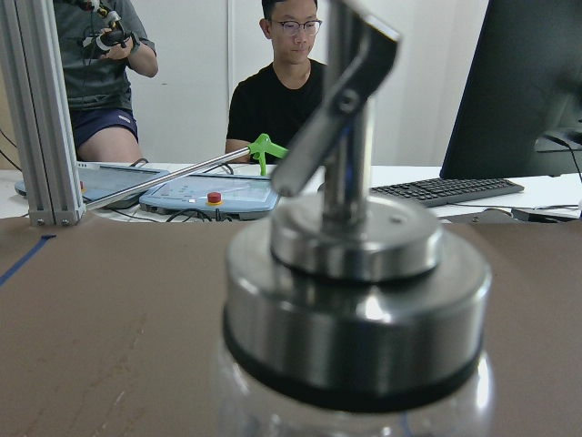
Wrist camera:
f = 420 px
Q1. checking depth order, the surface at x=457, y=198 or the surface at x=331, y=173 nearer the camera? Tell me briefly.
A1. The closer one is the surface at x=331, y=173.

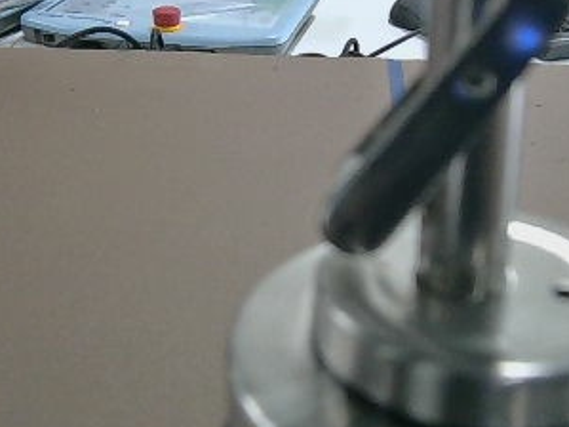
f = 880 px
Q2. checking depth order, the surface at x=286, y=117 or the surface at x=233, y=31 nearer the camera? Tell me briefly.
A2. The closer one is the surface at x=286, y=117.

